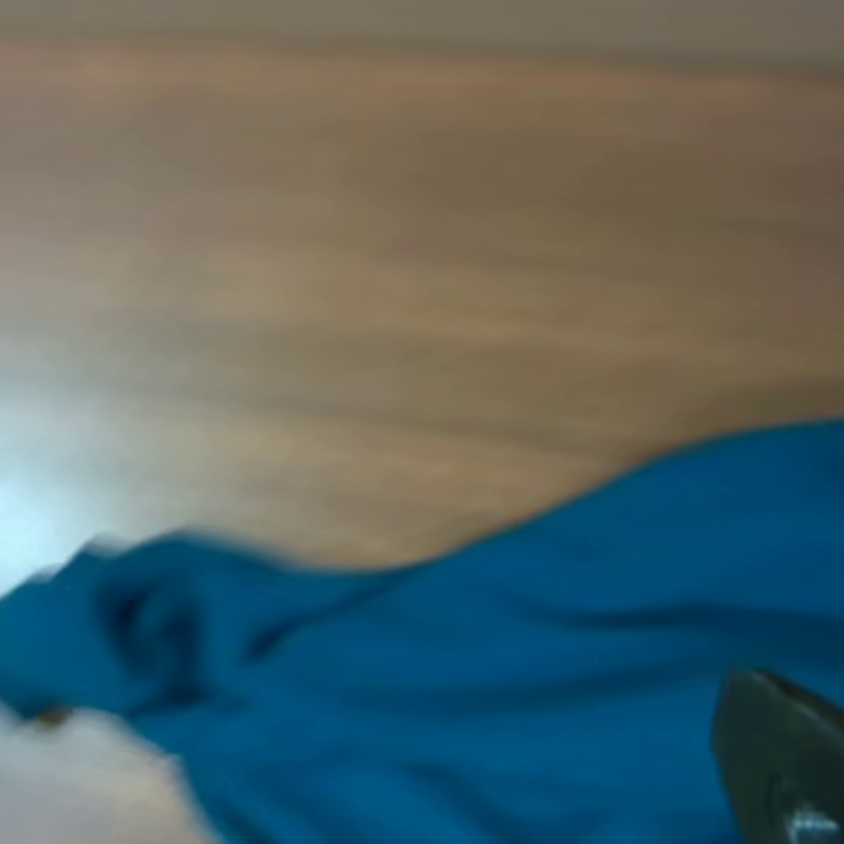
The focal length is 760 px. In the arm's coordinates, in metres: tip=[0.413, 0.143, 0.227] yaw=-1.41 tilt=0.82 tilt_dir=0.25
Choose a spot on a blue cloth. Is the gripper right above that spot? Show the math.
Blue cloth: pixel (458, 699)
Where the gripper would land: (415, 720)
Gap right in the image ≈ 0.015 m
Gap up in the image ≈ 0.008 m
Image right, in the arm's axes = (cos(yaw), sin(yaw)) = (cos(-1.41), sin(-1.41)) = (0.160, -0.987)
Image up, in the arm's axes = (-sin(yaw), cos(yaw)) = (0.987, 0.160)
Move = gap right * image right + gap up * image up = 0.015 * (0.160, -0.987) + 0.008 * (0.987, 0.160) = (0.010, -0.014) m
New position = tip + move = (0.413, 0.143) + (0.010, -0.014) = (0.423, 0.129) m
Distance to move = sqrt(0.010^2 + (-0.014)^2) = 0.017 m
Lined up (within 0.02 m)? 0.017 < 0.02, so yes
